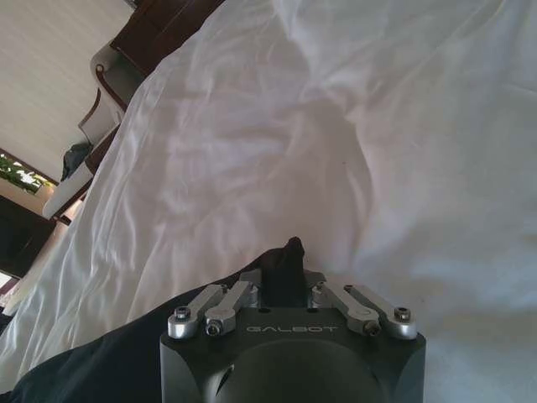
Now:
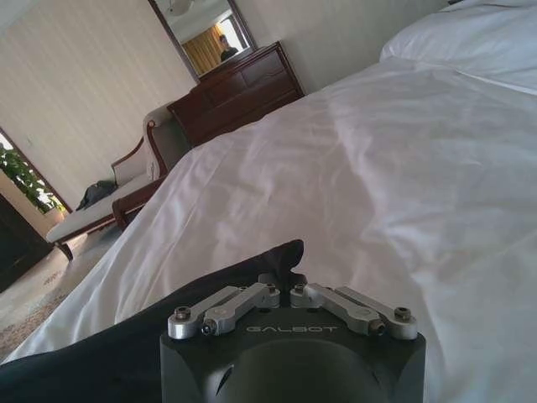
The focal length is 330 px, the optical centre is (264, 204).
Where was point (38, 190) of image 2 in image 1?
[18, 172]
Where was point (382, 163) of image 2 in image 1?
[313, 16]
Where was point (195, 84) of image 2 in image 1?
[131, 9]
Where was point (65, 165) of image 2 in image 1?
[32, 139]
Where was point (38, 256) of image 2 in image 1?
[44, 234]
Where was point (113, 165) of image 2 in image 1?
[80, 125]
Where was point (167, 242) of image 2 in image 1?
[126, 173]
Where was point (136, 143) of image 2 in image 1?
[95, 95]
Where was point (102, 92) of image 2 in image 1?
[37, 48]
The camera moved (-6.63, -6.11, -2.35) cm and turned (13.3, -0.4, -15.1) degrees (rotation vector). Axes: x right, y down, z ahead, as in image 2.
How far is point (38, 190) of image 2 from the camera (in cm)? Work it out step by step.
In image 1: (18, 172)
Lens distortion: small
Without the rotation = (18, 172) rotated by (-13.3, 0.4, 15.1) degrees = (32, 186)
Parallax in x = 32 - 38 = -6 px, too small to triangulate
Depth ~ 483.1 cm
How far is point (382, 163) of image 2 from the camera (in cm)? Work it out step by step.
In image 1: (313, 16)
Lens distortion: small
Without the rotation = (313, 16) rotated by (-13.3, 0.4, 15.1) degrees = (344, 123)
Parallax in y = 123 - 163 = -40 px
Pixels from centre = 123 - 204 = -81 px
Depth = (focal length * move down - pixels from centre * move ahead) / parallax = (330 * (-6.11) - (-81) * (-2.35)) / (-40) = (-2016.3 - 190.35) / (-40) = -2206.65 / (-40) = 55.2 cm
